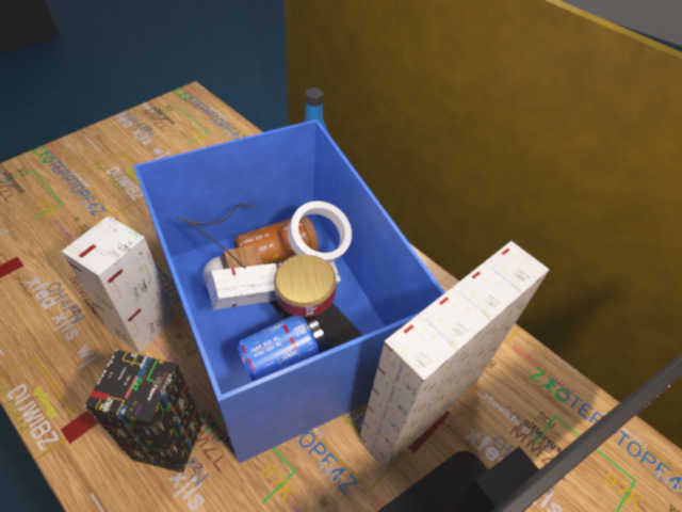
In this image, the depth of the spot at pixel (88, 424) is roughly 0.72 m.
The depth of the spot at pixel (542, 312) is 1.24 m.
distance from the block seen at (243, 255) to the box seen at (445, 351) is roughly 0.41 m
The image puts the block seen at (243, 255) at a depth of 0.79 m.
